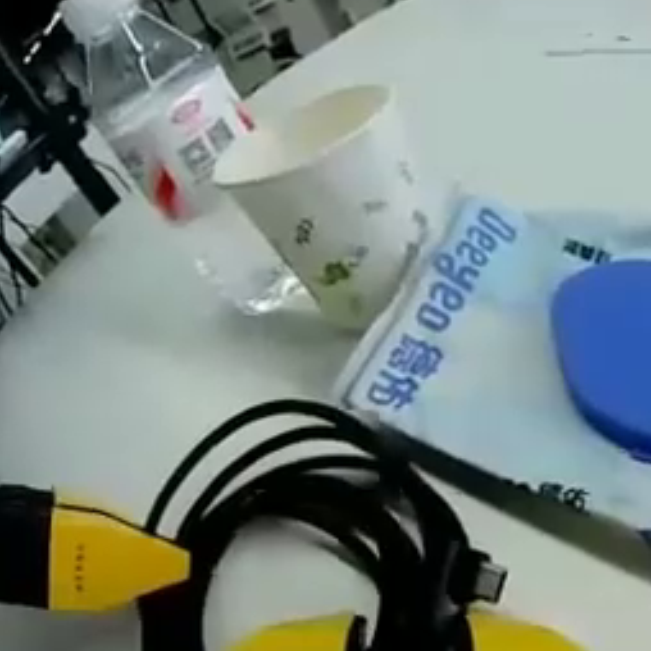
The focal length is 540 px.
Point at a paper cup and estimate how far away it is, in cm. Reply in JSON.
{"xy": [319, 175], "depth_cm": 15.6}
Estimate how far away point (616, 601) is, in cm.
11.7
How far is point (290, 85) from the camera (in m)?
0.59
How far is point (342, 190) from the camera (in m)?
0.16
